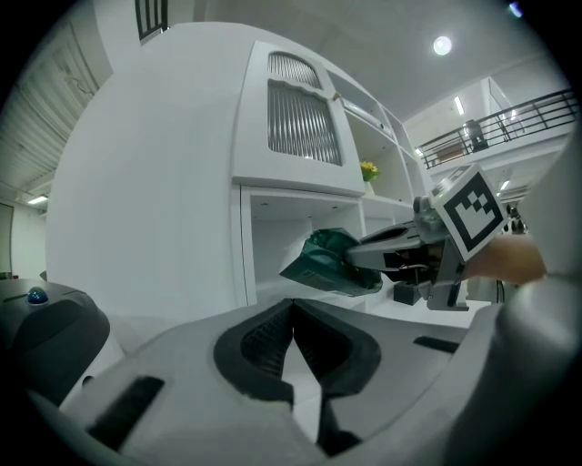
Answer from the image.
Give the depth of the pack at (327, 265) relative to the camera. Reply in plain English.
0.174 m or so.
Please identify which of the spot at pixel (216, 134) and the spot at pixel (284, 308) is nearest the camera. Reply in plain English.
The spot at pixel (284, 308) is nearer the lens.
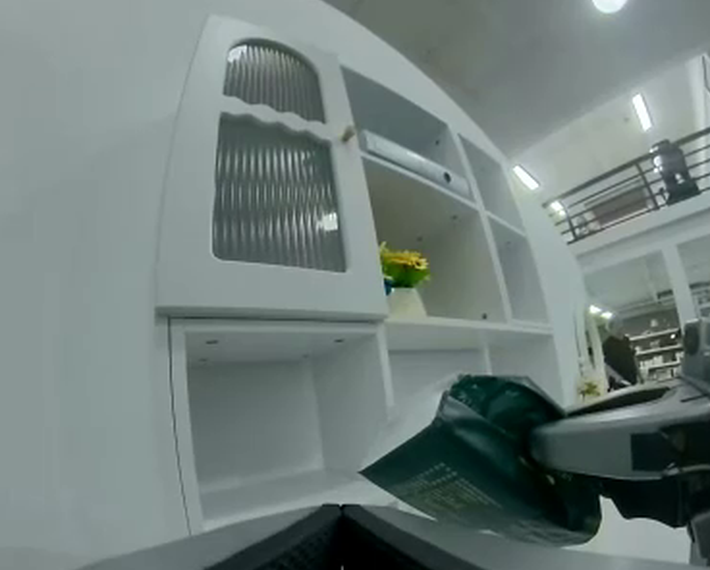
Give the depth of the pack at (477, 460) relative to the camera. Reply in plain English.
0.129 m or so.
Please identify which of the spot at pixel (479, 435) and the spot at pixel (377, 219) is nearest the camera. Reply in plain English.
The spot at pixel (479, 435) is nearer the lens.
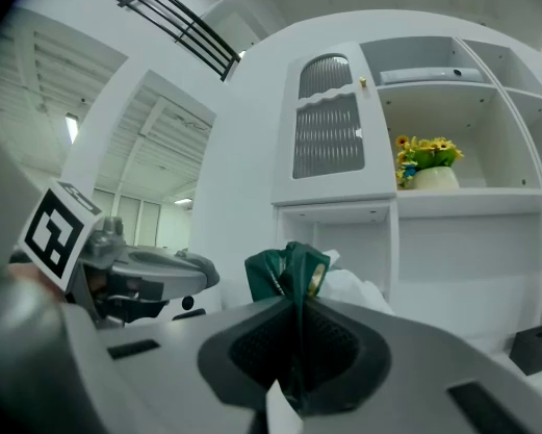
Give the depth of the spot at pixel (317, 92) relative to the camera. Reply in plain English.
0.401 m or so.
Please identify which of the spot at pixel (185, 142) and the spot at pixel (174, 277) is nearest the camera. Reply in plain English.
The spot at pixel (174, 277) is nearer the lens.
